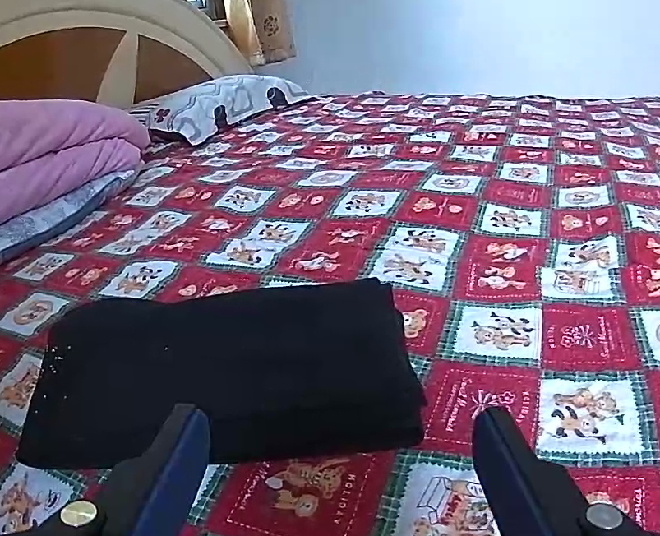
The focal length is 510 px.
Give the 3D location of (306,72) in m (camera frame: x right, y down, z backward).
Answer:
(-0.121, -1.006, -2.469)

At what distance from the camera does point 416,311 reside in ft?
1.47

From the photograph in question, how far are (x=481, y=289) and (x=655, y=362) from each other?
186 millimetres

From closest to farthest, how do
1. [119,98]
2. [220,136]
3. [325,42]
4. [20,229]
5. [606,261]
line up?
[606,261] < [20,229] < [220,136] < [119,98] < [325,42]

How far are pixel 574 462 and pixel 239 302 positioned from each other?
0.28 m

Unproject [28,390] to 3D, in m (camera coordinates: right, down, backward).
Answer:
(-0.278, 0.110, -0.395)

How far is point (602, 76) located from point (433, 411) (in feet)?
7.32

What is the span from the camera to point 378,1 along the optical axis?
7.154ft

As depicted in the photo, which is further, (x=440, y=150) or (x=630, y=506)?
(x=440, y=150)

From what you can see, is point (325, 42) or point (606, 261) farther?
point (325, 42)

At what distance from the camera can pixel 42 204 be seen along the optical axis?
0.72m

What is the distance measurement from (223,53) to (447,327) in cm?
163.0

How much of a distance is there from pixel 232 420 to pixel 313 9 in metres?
2.44

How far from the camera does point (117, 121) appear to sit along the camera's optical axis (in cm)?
85.5

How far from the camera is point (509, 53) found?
207.9 centimetres

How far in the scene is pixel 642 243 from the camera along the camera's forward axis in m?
0.50

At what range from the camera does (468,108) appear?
125.3cm

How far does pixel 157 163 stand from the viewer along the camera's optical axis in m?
1.05

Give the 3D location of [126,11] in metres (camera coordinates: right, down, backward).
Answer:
(-0.596, -0.749, -1.252)

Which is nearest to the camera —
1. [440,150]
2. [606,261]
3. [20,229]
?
[606,261]

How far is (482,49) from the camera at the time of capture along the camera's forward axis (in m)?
2.12

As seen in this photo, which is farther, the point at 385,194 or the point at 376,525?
the point at 385,194

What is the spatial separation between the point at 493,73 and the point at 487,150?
154.4 centimetres
